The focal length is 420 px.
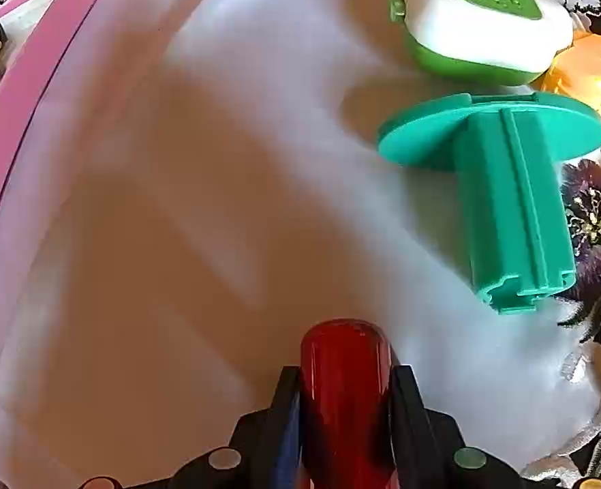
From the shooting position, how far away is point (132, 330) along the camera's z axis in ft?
0.47

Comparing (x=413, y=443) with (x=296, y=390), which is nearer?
(x=413, y=443)

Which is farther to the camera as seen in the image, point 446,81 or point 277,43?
point 277,43

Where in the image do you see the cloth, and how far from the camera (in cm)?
(182, 200), 15.7 cm

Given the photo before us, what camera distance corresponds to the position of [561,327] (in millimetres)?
110

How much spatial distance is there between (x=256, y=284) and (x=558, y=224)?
0.308 feet

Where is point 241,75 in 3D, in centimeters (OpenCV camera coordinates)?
(-2.7, -7.5, 17.4)

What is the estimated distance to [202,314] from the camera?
0.14m

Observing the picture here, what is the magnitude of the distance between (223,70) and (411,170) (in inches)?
3.87

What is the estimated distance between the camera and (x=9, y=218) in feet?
0.59

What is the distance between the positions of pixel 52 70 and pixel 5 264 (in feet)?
0.40

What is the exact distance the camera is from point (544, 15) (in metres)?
0.11

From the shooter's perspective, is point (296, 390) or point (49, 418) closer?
point (296, 390)

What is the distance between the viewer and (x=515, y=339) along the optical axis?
0.11m

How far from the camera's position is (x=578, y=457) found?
0.307 feet

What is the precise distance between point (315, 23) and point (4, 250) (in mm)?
187

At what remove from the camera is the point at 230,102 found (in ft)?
0.56

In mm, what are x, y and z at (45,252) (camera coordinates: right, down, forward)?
(-116, 2, 165)

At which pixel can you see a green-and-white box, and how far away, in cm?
(481, 16), 11.1 cm
